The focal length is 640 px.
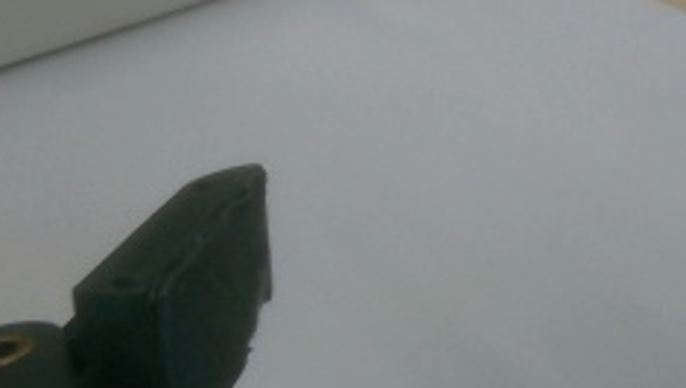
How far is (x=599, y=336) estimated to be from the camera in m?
0.217

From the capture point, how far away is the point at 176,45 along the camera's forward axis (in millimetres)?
373

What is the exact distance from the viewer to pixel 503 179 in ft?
0.912

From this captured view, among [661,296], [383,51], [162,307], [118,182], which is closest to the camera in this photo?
[162,307]

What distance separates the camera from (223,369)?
0.083 metres

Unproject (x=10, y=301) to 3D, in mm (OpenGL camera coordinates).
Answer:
(-118, -38, -251)

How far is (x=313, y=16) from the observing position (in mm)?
390

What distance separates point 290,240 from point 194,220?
181 mm

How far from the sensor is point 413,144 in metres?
0.299

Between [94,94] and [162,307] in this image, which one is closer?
[162,307]

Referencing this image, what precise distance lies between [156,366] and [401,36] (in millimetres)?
325

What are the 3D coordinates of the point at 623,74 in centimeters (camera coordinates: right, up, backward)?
(15.5, 6.6, -33.1)

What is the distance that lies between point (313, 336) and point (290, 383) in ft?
0.062

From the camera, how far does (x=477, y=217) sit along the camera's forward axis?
0.263 metres

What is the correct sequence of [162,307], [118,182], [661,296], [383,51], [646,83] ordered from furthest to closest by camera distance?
1. [383,51]
2. [646,83]
3. [118,182]
4. [661,296]
5. [162,307]

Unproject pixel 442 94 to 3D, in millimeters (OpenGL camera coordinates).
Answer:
(52, 52, -327)

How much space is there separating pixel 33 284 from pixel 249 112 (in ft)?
0.400

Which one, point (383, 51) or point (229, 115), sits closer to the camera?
point (229, 115)

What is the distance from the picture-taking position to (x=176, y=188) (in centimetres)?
28.8

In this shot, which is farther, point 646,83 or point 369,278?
point 646,83

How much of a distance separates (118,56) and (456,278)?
0.235 meters

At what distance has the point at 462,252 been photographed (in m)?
0.250

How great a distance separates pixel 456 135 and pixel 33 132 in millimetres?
201
